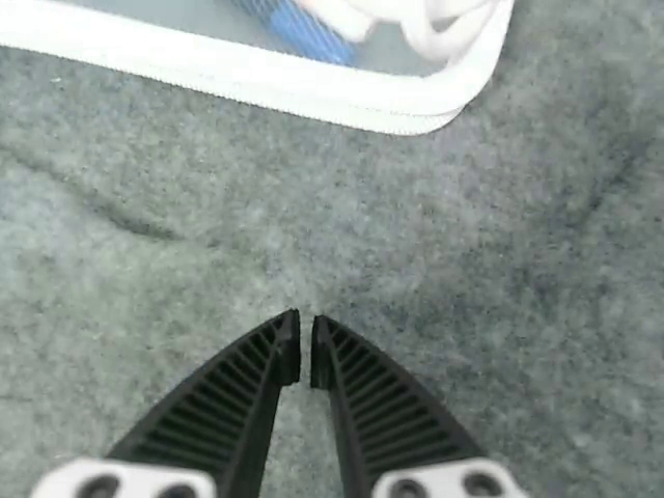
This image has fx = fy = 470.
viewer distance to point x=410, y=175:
143 mm.
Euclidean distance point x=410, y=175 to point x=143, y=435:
98 mm.
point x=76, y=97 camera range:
147 mm.
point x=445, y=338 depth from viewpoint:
137 mm.
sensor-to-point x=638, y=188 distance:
140 mm.
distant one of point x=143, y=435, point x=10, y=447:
Point x=10, y=447.
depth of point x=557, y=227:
140 mm.
